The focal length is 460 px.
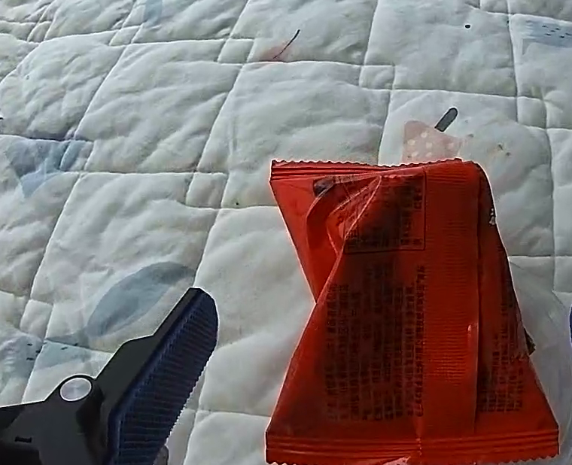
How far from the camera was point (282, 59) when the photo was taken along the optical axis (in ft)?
0.704

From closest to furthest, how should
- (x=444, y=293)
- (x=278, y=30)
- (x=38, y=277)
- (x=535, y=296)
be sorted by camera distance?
(x=444, y=293)
(x=535, y=296)
(x=38, y=277)
(x=278, y=30)

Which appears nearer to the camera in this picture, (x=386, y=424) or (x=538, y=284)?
(x=386, y=424)

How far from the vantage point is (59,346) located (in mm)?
171

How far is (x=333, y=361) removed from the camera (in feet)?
0.394

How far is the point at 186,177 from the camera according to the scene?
0.194 m

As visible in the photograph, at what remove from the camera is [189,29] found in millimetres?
232

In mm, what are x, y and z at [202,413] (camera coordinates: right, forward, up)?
(-32, 155, -64)

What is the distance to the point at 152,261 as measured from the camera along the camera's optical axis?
0.180 m

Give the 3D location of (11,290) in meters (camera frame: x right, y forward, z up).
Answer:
(-0.125, 0.182, -0.030)

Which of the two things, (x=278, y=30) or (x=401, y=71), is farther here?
(x=278, y=30)

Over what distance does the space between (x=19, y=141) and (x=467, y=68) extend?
0.232 m

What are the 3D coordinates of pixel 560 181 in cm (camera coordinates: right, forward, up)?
(11.4, 16.8, 1.9)

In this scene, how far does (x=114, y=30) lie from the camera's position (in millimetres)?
240

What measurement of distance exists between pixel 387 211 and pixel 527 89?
0.128m

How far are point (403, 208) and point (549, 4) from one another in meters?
0.195

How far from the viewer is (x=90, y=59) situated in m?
0.232

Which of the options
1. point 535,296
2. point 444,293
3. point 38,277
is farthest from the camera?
point 38,277

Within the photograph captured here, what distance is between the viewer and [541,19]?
0.676 ft

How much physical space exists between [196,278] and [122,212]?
0.153 feet

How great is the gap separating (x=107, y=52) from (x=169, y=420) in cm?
21.1

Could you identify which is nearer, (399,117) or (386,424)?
(386,424)

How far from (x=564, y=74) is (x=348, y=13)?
0.388 ft
